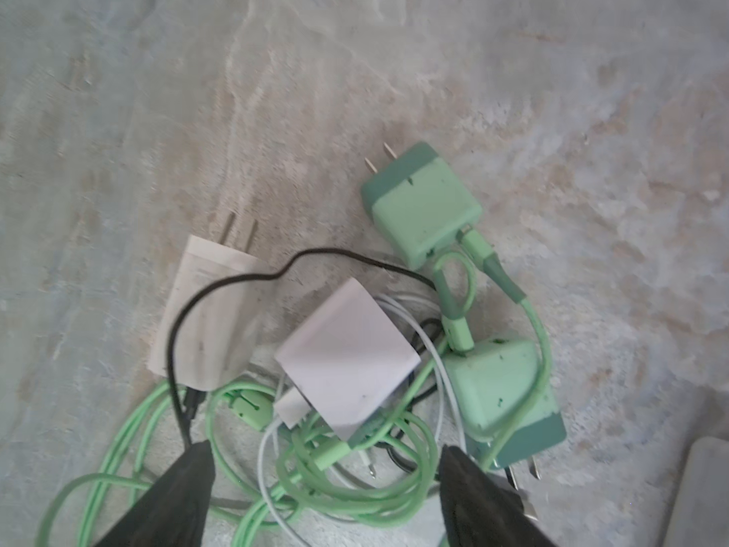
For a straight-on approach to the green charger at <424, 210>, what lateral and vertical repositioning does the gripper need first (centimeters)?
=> 4.8 cm to the right; 3.8 cm up
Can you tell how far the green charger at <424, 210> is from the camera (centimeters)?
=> 15.9 cm
